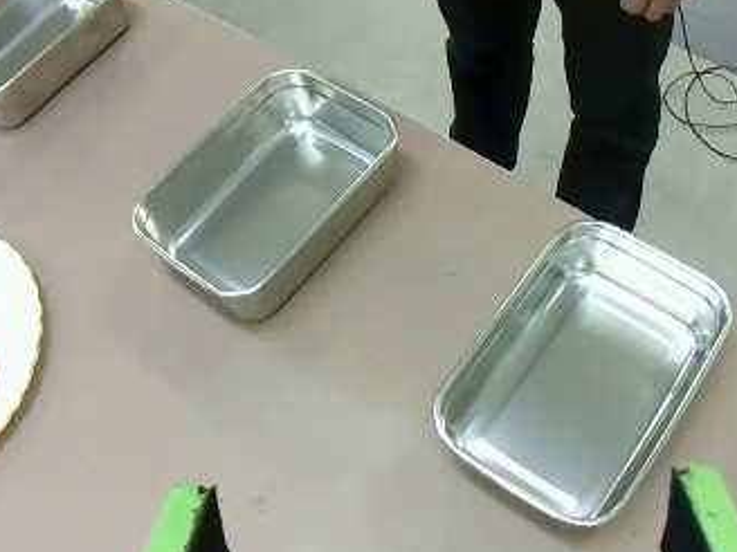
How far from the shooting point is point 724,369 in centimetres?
50.5

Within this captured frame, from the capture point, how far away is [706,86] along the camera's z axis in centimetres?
173.9

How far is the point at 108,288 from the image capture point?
595 mm

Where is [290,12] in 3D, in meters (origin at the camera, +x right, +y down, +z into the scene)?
(-0.204, -0.682, 2.025)

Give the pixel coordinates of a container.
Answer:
(587, 373)

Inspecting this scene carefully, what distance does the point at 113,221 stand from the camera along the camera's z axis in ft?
2.060

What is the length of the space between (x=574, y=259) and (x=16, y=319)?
0.410 meters

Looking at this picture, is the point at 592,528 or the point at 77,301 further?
the point at 77,301

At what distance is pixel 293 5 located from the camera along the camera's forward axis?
203.7cm

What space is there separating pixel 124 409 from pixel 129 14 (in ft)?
1.365

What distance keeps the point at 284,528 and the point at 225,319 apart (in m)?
0.158

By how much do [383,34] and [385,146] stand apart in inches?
56.23

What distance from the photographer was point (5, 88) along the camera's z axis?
25.71 inches

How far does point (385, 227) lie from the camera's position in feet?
1.946

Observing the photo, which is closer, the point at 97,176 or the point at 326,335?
the point at 326,335

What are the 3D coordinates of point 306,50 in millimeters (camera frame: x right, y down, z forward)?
(-154, -552, 1936)

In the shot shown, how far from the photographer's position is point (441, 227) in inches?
23.11

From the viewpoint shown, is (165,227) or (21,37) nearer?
(165,227)
